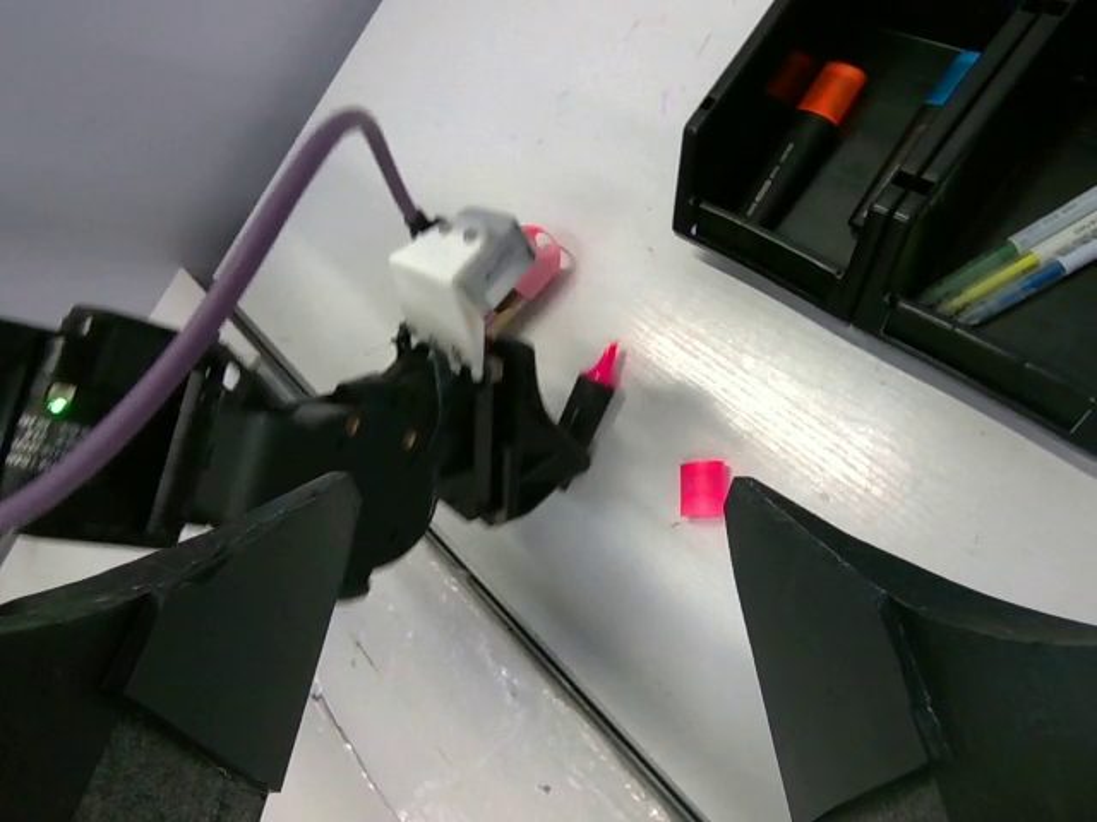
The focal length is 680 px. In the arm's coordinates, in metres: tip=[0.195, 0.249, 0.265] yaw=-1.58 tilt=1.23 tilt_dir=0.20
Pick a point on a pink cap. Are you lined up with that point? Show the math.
Pink cap: at (707, 478)
Going straight down, the gripper lands at: (792, 566)
Error right in the picture ≈ -0.038 m
Error up in the picture ≈ 0.048 m
Picture right, in the arm's axes = (cos(yaw), sin(yaw)) = (cos(-1.58), sin(-1.58)) = (-0.009, -1.000)
Picture up, in the arm's axes = (-sin(yaw), cos(yaw)) = (1.000, -0.009)
Move = error right * picture right + error up * picture up = -0.038 * (-0.009, -1.000) + 0.048 * (1.000, -0.009) = (0.048, 0.038) m
Target = tip + move = (0.195, 0.249) + (0.048, 0.038) = (0.243, 0.287) m
Distance to move = sqrt(0.048^2 + 0.038^2) = 0.061 m
Lined up (within 0.02 m)? 0.061 >= 0.02, so no
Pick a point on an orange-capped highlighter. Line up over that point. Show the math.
Orange-capped highlighter: at (832, 95)
Going straight down, the gripper lands at: (792, 566)
Error right in the picture ≈ 0.054 m
Error up in the picture ≈ 0.258 m
Picture right, in the arm's axes = (cos(yaw), sin(yaw)) = (cos(-1.58), sin(-1.58)) = (-0.009, -1.000)
Picture up, in the arm's axes = (-sin(yaw), cos(yaw)) = (1.000, -0.009)
Move = error right * picture right + error up * picture up = 0.054 * (-0.009, -1.000) + 0.258 * (1.000, -0.009) = (0.258, -0.056) m
Target = tip + move = (0.195, 0.249) + (0.258, -0.056) = (0.453, 0.193) m
Distance to move = sqrt(0.258^2 + (-0.056)^2) = 0.264 m
Lined up already (within 0.02 m)? 0.264 >= 0.02, so no
